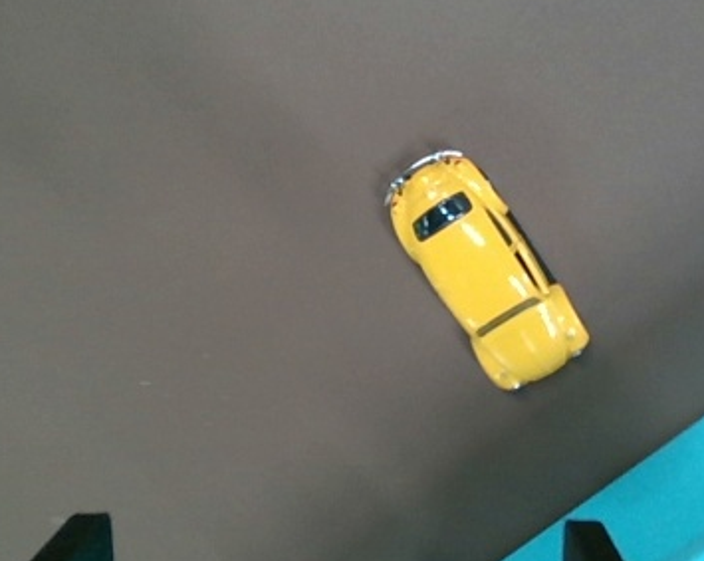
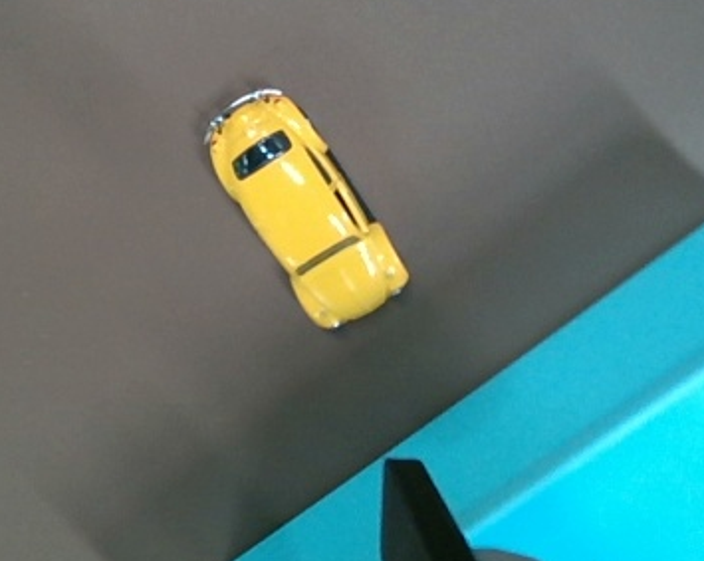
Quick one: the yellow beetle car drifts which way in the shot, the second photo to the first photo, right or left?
Right
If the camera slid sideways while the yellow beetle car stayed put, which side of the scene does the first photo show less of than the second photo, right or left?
Right
